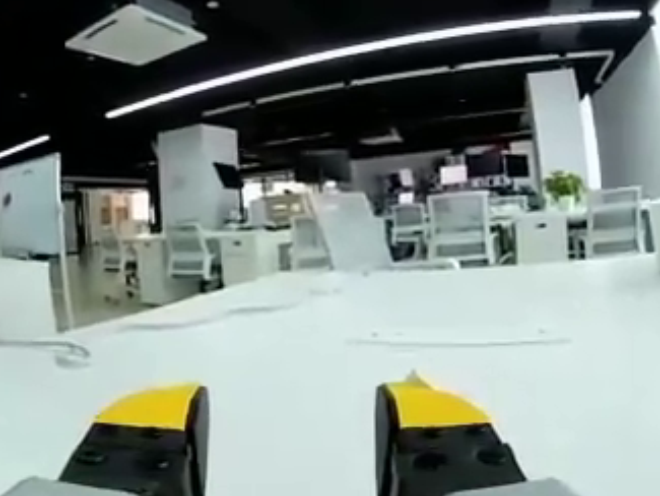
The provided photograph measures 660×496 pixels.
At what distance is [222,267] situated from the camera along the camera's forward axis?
389.2 cm

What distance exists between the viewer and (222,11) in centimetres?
318.5

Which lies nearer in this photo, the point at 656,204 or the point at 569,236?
the point at 656,204

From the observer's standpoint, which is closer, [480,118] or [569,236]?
[569,236]

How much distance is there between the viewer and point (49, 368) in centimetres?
44.1

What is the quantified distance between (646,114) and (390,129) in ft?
10.748

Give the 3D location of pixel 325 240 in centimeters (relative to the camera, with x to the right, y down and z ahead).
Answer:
(-1.4, -2.4, 149.3)

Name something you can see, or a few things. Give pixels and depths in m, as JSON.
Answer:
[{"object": "white tabletop", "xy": [618, 411], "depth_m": 0.275}]

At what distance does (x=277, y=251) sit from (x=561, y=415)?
12.695 ft

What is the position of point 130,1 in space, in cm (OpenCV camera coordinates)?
(-141.0, -174.2, 244.0)

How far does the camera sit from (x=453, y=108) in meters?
5.340

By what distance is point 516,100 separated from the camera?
5.226 meters

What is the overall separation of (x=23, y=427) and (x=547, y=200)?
3.797 meters

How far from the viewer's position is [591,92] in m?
5.149

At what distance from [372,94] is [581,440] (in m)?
5.223

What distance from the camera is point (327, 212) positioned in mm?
1580

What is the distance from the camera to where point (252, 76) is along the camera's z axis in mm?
4271

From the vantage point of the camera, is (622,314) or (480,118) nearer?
(622,314)
